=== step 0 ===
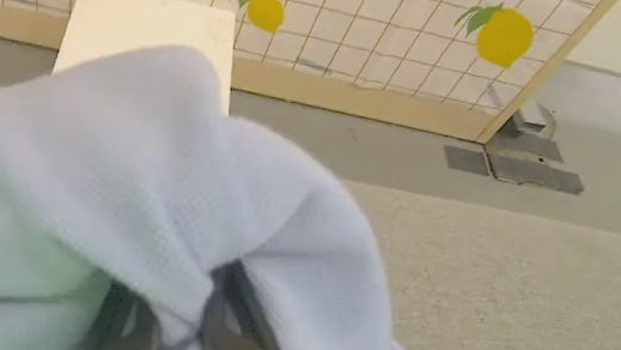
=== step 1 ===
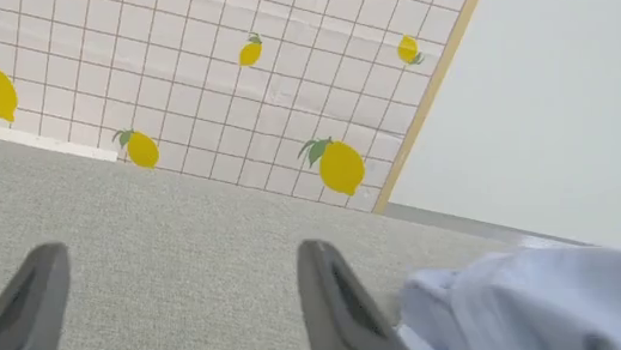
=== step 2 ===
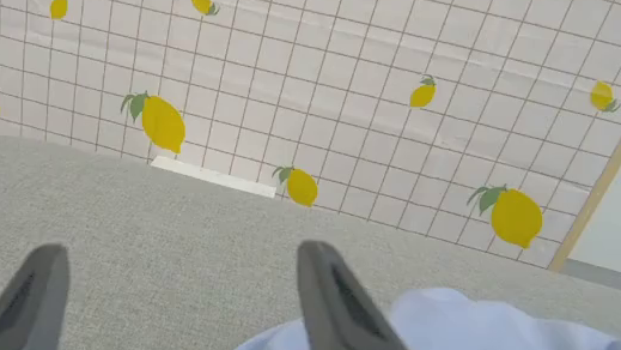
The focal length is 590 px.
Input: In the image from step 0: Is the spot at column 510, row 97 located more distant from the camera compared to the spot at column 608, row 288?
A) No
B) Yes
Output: B
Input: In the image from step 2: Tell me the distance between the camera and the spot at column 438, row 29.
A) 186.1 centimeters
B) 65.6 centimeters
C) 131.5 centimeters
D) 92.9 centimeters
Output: D
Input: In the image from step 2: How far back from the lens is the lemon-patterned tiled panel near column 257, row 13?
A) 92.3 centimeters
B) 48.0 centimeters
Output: A
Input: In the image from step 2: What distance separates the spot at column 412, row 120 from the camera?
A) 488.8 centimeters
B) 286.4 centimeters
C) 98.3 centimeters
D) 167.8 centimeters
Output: C
